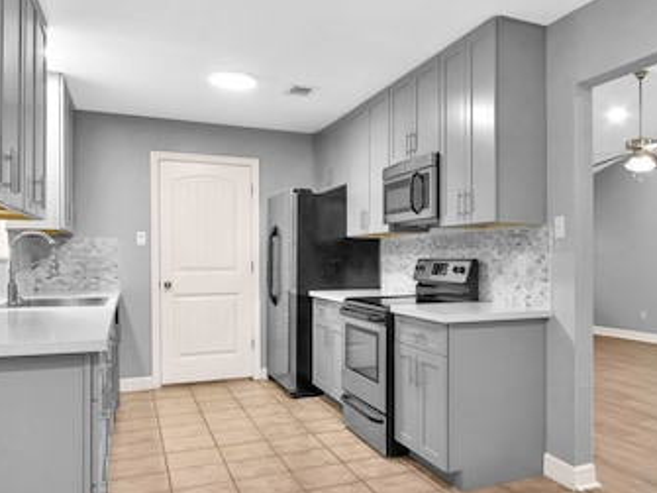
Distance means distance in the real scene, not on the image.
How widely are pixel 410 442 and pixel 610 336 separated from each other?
6.09 m

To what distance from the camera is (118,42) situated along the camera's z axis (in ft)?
12.7

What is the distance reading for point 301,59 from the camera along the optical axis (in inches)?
157

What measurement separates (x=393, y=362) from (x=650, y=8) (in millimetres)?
2225

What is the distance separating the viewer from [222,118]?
576 cm

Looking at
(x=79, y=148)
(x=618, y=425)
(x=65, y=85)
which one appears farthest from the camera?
(x=79, y=148)

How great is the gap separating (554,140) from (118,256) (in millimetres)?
3968

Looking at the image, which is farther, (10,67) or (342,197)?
(342,197)

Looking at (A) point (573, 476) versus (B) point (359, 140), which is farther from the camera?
(B) point (359, 140)

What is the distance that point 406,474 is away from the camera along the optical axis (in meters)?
3.23

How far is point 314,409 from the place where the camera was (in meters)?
4.71

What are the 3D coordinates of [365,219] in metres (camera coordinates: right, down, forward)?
(0.31, -0.21, 4.79)

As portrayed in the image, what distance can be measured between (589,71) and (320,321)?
276cm

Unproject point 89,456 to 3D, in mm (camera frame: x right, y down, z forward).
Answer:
(-782, 706, 2208)

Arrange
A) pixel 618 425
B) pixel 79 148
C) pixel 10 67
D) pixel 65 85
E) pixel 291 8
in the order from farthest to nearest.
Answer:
pixel 79 148 > pixel 65 85 > pixel 618 425 > pixel 291 8 > pixel 10 67

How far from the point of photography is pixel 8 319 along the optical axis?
3.03 meters

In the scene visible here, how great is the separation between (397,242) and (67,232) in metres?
2.57

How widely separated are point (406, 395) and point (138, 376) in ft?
10.2

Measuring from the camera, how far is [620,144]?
750 centimetres

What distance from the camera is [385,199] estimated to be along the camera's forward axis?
4.28 meters

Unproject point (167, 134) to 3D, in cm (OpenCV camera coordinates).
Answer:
(-139, -100, 583)

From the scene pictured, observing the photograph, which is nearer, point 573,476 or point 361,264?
point 573,476

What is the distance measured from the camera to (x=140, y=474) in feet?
11.4
